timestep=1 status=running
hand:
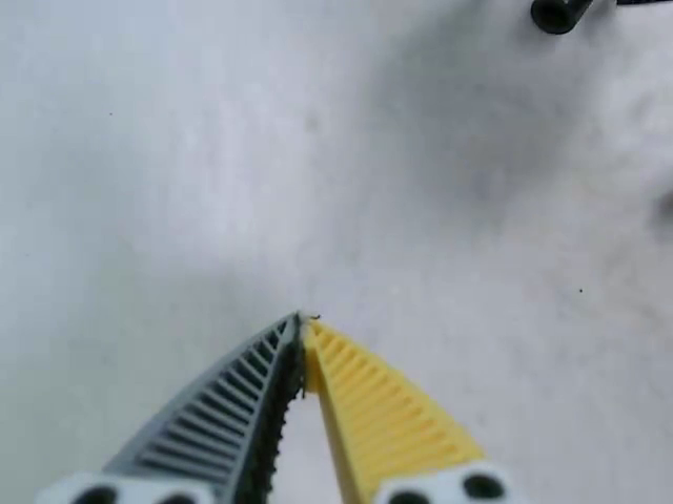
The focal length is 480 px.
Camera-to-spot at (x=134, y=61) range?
Roughly 184 millimetres.
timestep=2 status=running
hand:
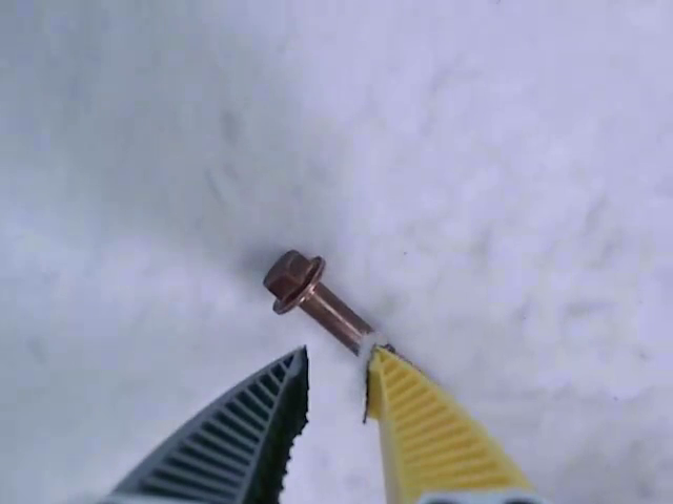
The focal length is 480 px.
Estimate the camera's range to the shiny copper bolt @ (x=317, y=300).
134 millimetres.
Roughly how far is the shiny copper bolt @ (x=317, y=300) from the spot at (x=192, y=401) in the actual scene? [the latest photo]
About 58 millimetres apart.
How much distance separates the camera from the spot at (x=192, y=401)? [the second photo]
155 millimetres or so.
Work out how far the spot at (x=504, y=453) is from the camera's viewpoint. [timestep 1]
Looks like 156 millimetres.
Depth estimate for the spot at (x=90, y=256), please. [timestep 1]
177 millimetres, roughly.
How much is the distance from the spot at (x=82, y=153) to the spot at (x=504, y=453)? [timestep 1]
They're about 184 millimetres apart.
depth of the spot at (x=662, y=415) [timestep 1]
Close to 153 millimetres.
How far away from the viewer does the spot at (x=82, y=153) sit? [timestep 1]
Close to 182 millimetres.
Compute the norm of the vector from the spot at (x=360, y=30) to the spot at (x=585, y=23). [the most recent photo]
It comes to 56 millimetres.
